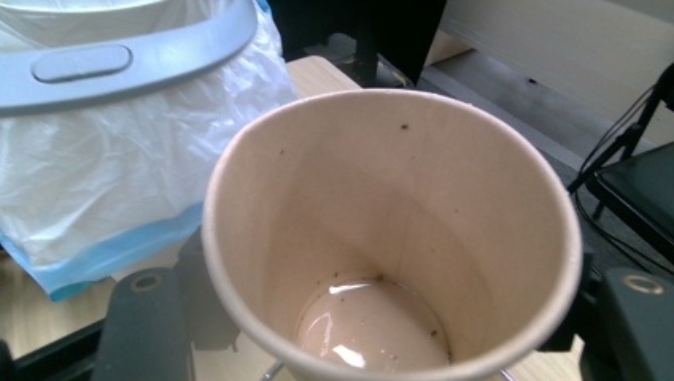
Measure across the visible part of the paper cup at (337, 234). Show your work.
Physical span ≈ 7.4 cm
Opposite edges: (202, 234), (579, 234)
Span in pixels = 579 − 202 = 377 px
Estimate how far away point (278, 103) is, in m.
0.218
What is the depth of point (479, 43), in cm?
161.2
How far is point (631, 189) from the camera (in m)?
0.784
